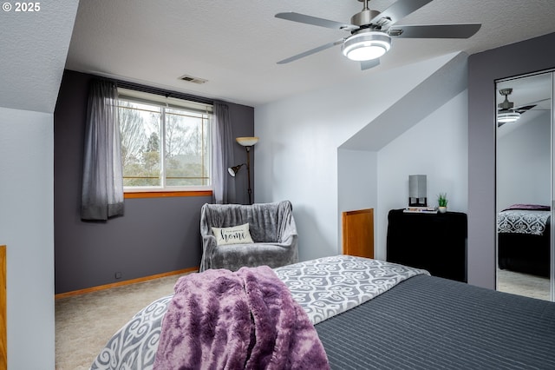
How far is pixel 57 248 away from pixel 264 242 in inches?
87.8

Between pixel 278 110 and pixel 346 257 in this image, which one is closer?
pixel 346 257

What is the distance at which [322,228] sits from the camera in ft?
13.3

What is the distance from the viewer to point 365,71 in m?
3.52

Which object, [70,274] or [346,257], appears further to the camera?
[70,274]

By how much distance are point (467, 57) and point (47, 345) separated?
4035 mm

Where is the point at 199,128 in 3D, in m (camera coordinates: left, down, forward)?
(1.09, -0.79, 4.43)

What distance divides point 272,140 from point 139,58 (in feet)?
7.22

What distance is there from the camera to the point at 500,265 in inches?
113

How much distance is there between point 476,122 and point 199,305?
3033 mm

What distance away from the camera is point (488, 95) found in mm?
2928

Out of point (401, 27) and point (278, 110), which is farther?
point (278, 110)

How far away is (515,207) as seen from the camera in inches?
112

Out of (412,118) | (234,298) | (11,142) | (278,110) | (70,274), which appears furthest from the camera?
(278,110)

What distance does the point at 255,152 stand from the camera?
501cm

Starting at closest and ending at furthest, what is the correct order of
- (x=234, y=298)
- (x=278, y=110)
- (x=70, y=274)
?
(x=234, y=298)
(x=70, y=274)
(x=278, y=110)

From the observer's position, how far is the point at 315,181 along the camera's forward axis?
164 inches

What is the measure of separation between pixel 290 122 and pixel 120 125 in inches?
85.6

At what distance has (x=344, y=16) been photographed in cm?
229

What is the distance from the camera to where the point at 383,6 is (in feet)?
7.04

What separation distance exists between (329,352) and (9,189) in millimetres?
1833

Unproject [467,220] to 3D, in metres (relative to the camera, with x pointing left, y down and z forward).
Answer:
(-1.84, 0.34, 3.07)

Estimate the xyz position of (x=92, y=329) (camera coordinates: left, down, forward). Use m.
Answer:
(1.49, 1.17, 2.57)
